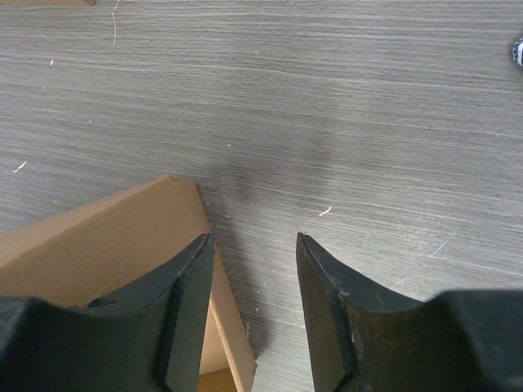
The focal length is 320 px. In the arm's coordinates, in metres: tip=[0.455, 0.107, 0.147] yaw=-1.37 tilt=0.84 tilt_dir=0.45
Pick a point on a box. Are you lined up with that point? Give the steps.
Box: pixel (71, 257)
Spot straight below the gripper: (295, 210)
Error right in the picture ≈ -0.063 m
Error up in the picture ≈ -0.004 m
Picture right, in the arm's axes = (cos(yaw), sin(yaw)) = (cos(-1.37), sin(-1.37)) = (0.199, -0.980)
Picture up, in the arm's axes = (-sin(yaw), cos(yaw)) = (0.980, 0.199)
Move = error right × picture right + error up × picture up = -0.063 × (0.199, -0.980) + (-0.004) × (0.980, 0.199) = (-0.016, 0.061) m
Goal = tip + move = (0.455, 0.107) + (-0.016, 0.061) = (0.439, 0.168) m
Distance to move = √((-0.016)² + 0.061²) = 0.063 m
Lined up (within 0.02 m)? 0.063 ≥ 0.02, so no
